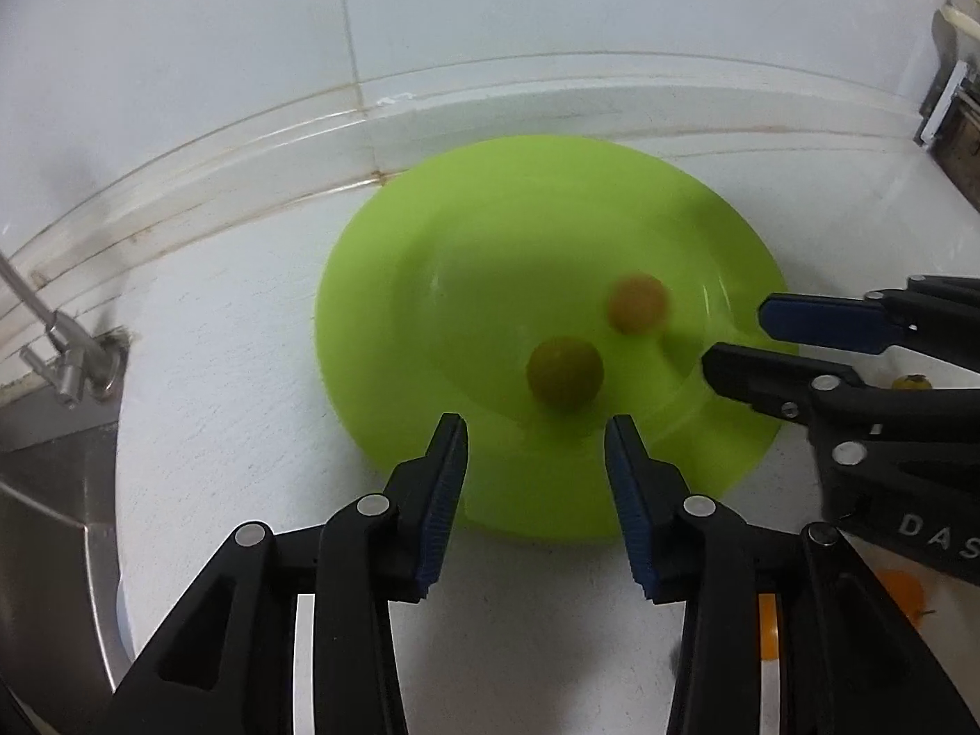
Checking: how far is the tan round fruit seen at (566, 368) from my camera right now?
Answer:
15.2 cm
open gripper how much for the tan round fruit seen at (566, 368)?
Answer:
2.9 cm
